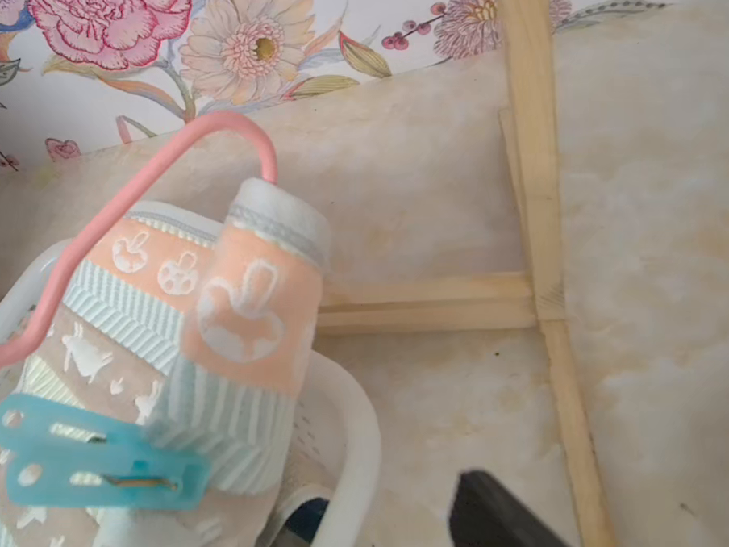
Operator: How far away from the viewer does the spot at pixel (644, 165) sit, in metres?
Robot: 0.380 m
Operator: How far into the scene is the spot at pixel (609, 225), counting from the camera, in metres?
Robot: 0.367 m
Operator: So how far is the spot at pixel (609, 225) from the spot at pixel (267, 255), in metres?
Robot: 0.269 m
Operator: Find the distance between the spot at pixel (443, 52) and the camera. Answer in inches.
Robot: 17.9 in
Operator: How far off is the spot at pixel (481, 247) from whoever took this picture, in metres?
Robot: 0.378 m
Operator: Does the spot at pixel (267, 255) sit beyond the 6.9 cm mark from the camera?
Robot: yes
